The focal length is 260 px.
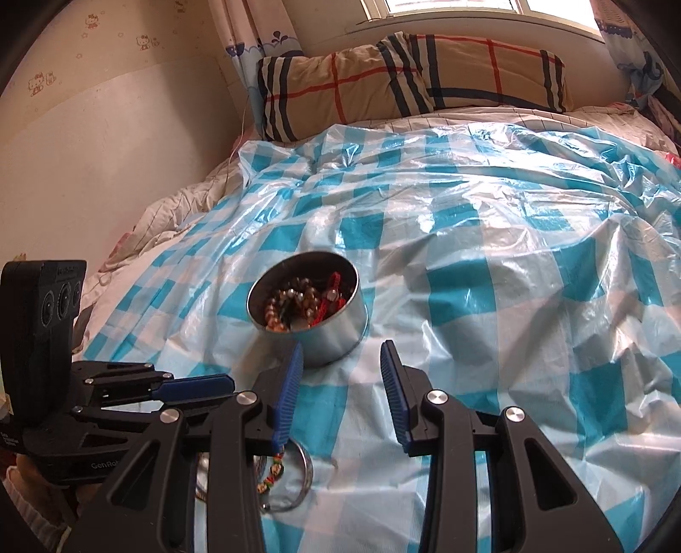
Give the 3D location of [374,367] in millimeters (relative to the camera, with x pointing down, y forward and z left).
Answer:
(59, 182, -23)

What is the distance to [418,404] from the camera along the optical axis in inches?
3.02

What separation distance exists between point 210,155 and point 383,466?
1.231 metres

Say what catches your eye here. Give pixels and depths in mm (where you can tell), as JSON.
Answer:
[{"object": "braided bracelet", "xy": [272, 472]}, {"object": "plaid pillow", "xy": [404, 80], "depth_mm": 649}]

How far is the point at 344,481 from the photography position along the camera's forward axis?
0.405 feet

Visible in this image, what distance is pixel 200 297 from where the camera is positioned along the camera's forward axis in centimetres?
30.1

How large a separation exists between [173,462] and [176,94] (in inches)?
49.71

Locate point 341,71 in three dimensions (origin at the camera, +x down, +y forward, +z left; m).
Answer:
(-0.742, 0.681, 0.000)

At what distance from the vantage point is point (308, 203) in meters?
0.416

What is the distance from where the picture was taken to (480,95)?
1.937ft

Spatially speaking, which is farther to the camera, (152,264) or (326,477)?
(152,264)

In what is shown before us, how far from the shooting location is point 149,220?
55.7 centimetres

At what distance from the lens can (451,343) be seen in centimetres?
17.5

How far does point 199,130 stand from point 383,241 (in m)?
1.087

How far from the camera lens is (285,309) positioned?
0.241 meters

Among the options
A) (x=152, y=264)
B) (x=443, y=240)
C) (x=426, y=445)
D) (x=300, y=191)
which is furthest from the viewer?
(x=300, y=191)

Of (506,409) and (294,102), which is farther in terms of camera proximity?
(294,102)

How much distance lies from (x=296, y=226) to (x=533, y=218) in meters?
0.303
